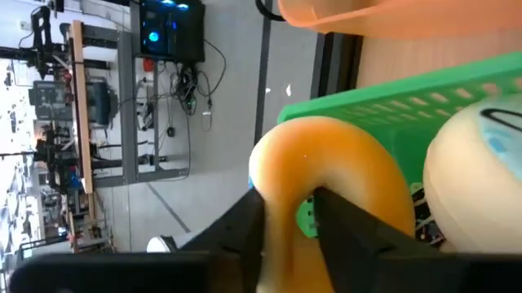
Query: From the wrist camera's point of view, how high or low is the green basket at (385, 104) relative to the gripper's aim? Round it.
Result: up: 0.03 m
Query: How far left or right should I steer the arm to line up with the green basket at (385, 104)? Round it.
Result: right: 0.04 m
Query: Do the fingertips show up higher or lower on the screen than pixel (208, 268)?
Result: higher
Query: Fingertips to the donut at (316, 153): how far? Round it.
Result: 0.02 m
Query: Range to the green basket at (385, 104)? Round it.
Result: 0.11 m
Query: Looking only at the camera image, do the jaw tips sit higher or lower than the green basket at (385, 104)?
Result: lower
